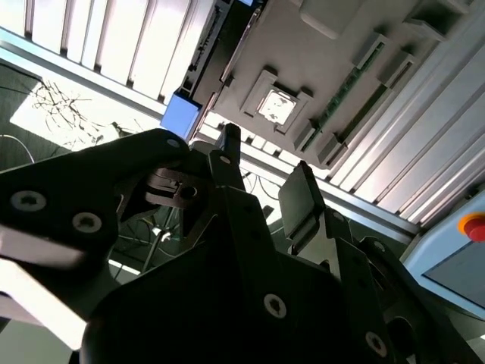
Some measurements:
> Depth comparison between the disk at (215, 54) and the spot at pixel (38, 278): which is farther?
disk at (215, 54)
> How far is the blue rail at (181, 116) from me, looking through this camera? Use metres.
0.202
> What is the distance between the camera and the spot at pixel (55, 160)? Use metres.
0.076
> What's nearer the camera in this picture, the spot at pixel (388, 270) or the spot at pixel (30, 124)?
spot at pixel (388, 270)
